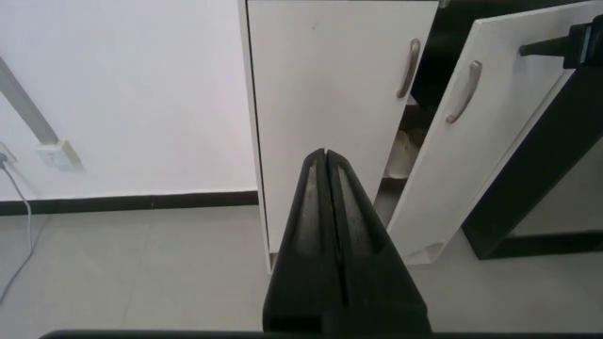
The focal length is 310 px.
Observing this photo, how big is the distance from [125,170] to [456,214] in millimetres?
868

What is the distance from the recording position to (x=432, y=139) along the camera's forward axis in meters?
0.463

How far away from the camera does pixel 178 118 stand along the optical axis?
76.1cm

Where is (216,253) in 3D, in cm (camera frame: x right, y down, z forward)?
(-24.3, 23.5, 90.0)

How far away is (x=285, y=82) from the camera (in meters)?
0.415

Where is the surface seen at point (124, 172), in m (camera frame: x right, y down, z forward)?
(-0.497, 0.000, 0.879)

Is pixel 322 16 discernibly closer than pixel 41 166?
Yes

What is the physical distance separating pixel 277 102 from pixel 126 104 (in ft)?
1.564

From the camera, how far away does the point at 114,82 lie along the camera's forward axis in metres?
0.686

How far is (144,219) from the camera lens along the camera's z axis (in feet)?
3.161

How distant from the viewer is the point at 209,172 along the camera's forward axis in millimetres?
902

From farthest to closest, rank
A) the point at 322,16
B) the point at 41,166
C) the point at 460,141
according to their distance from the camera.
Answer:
1. the point at 41,166
2. the point at 460,141
3. the point at 322,16

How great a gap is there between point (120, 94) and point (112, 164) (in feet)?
0.778

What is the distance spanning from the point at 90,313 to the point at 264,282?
44.3 centimetres

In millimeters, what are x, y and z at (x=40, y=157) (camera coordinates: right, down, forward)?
(-673, -38, 803)

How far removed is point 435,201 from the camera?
24.30 inches

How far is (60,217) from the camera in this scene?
0.965 meters

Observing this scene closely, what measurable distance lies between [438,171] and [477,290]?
0.522 metres

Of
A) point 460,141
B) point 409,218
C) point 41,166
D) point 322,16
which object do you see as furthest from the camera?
point 41,166

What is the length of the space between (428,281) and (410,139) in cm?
41.3

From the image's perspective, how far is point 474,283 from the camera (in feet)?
2.852

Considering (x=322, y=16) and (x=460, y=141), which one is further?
(x=460, y=141)

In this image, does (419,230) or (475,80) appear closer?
(475,80)
